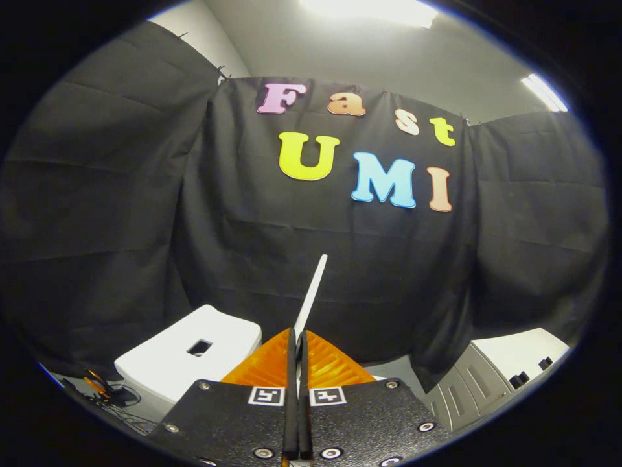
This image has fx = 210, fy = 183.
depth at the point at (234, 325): 18.3 in
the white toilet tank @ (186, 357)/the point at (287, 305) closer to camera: The white toilet tank @ (186, 357)
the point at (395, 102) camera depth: 45.3 in
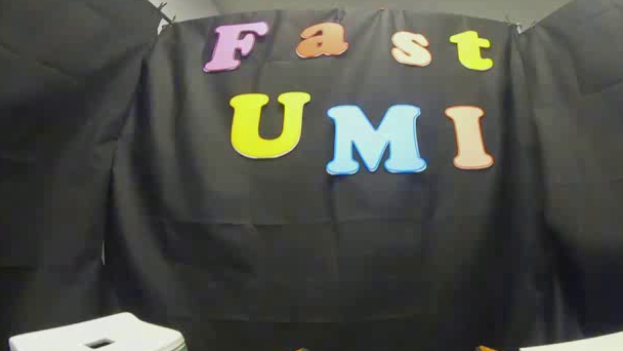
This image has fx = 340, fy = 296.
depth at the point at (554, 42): 42.7 in
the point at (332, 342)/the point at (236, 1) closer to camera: The point at (332, 342)
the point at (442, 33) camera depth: 56.7 in
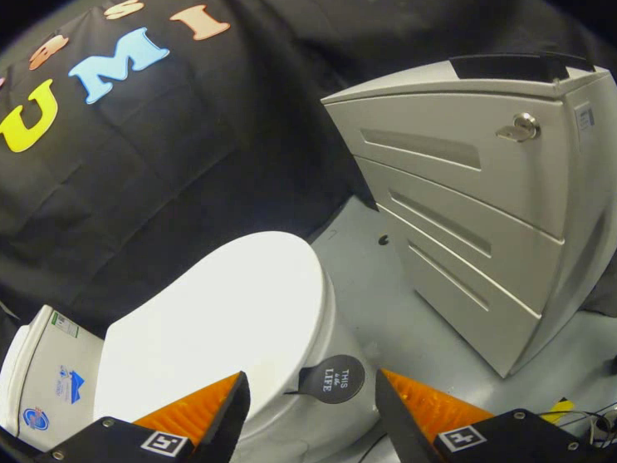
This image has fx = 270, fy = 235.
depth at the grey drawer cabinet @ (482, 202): 8.2 in
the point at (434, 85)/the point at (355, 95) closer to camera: The point at (434, 85)
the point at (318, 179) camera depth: 46.3 in
